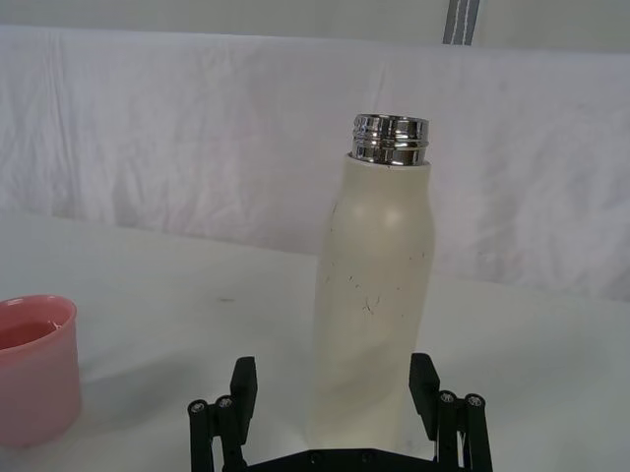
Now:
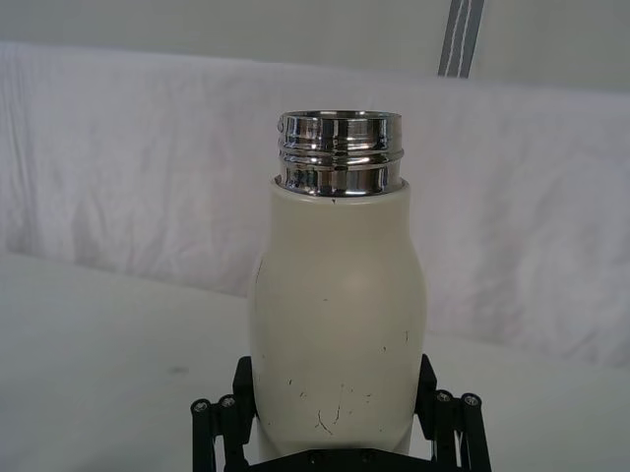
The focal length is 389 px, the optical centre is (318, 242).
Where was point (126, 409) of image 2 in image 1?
[187, 328]
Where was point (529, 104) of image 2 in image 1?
[524, 68]
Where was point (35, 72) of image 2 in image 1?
[78, 53]
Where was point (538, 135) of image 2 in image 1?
[534, 95]
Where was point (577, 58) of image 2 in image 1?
[573, 26]
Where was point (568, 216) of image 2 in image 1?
[561, 169]
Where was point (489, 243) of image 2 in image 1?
[490, 196]
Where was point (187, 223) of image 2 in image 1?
[218, 187]
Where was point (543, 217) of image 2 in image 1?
[539, 170]
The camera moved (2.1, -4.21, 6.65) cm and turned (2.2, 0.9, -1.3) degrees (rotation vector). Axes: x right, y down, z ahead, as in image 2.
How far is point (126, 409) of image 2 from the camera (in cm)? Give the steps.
Match in image 1: (187, 328)
Lens distortion: small
With the camera's turn undone = (187, 328) rotated by (-2.2, -0.9, 1.3) degrees = (177, 341)
Disparity in y = 341 - 409 = -68 px
Pixels from centre = 341 - 242 = 99 px
Depth = (focal length × move down - pixels from centre × move ahead) / disparity = (389 × (-4.21) - 99 × 6.65) / (-68) = (-1637.69 - 658.35) / (-68) = -2296.04 / (-68) = 33.8 cm
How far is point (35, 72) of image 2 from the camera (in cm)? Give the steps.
Match in image 1: (78, 53)
Lens distortion: small
With the camera's turn undone = (78, 53) rotated by (-2.2, -0.9, 1.3) degrees = (78, 64)
Disparity in x = 78 - 35 = 43 px
Pixels from centre = 78 - 318 = -240 px
Depth = (focal length × move right - pixels from centre × move ahead) / disparity = (389 × 2.1 - (-240) × 6.65) / 43 = (816.9 - (-1596)) / 43 = 2412.9 / 43 = 56.1 cm
